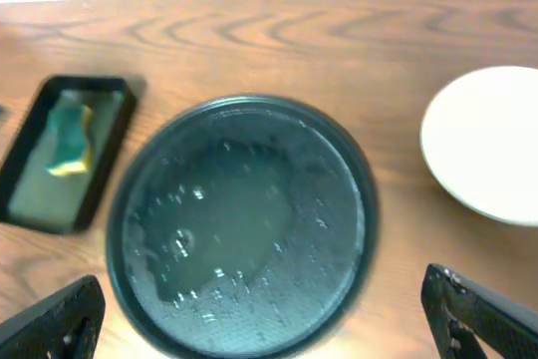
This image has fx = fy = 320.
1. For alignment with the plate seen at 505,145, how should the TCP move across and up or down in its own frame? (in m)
0.297 m to the right, 0.051 m down.
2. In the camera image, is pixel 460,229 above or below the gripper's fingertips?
Above.
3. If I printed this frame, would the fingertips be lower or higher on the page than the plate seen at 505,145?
Lower.
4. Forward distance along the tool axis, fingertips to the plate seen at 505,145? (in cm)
29.2 cm.
